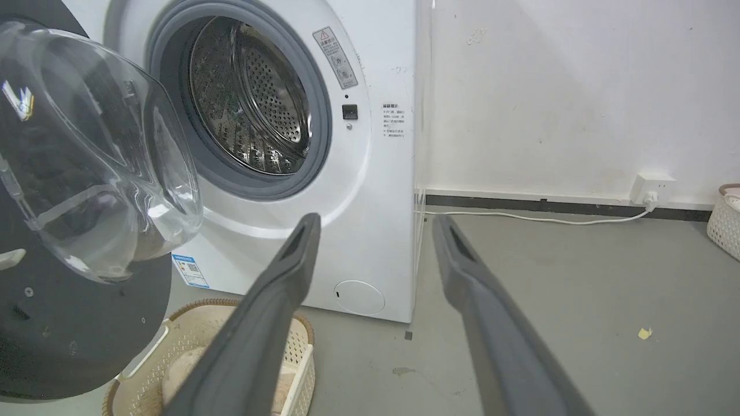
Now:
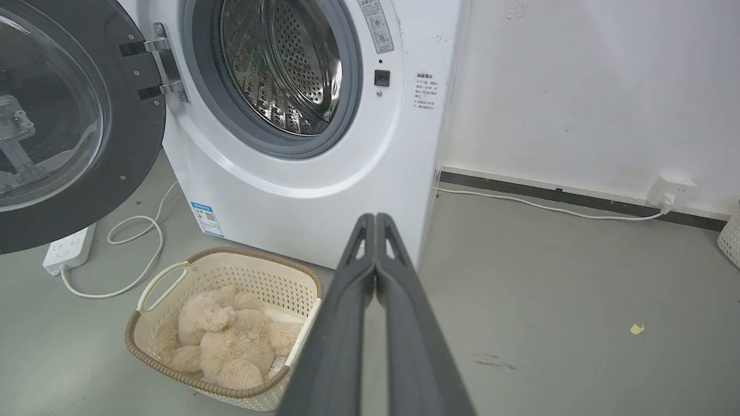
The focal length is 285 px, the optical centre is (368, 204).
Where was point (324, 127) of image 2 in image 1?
[301, 164]
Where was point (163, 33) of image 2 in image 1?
[132, 90]
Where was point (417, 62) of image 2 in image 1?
[381, 94]
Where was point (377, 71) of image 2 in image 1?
[344, 106]
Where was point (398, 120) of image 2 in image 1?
[371, 150]
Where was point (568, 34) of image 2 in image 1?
[527, 53]
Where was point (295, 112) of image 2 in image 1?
[274, 152]
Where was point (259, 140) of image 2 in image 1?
[237, 184]
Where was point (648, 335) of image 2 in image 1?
[656, 338]
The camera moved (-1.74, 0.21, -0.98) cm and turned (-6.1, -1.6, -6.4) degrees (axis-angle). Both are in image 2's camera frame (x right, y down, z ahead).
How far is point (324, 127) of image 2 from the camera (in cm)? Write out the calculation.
In image 1: (301, 164)
Lens distortion: small
With the camera's turn undone = (301, 164) rotated by (6.1, 1.6, 6.4) degrees = (315, 126)
Parallax in x = 315 - 324 = -9 px, too small to triangulate
Depth ≈ 51.8 cm
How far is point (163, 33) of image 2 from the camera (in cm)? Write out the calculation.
In image 1: (132, 90)
Lens distortion: too large to triangulate
Depth ≈ 48.5 cm
